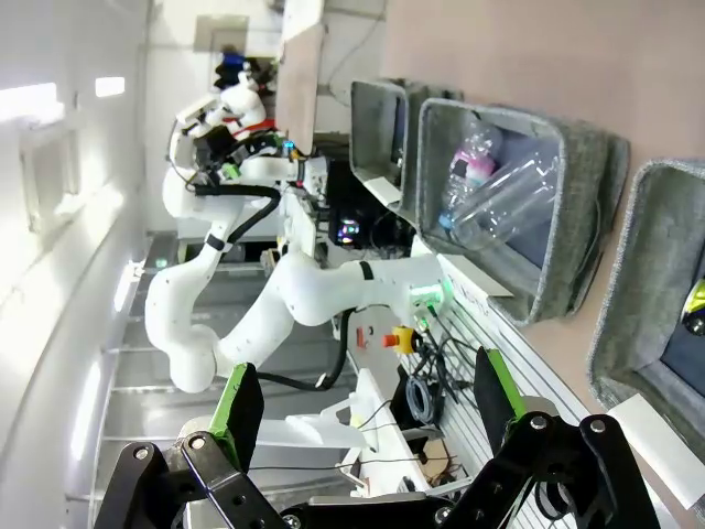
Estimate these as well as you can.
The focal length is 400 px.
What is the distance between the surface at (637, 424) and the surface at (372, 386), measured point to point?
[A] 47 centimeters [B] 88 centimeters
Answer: B
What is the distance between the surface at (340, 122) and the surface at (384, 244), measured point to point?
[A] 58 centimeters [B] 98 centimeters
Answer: A
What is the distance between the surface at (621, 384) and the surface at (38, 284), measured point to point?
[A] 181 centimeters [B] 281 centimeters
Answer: B
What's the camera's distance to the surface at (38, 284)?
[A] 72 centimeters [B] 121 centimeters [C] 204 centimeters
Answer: C
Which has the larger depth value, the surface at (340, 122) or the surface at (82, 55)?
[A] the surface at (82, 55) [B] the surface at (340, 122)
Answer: A
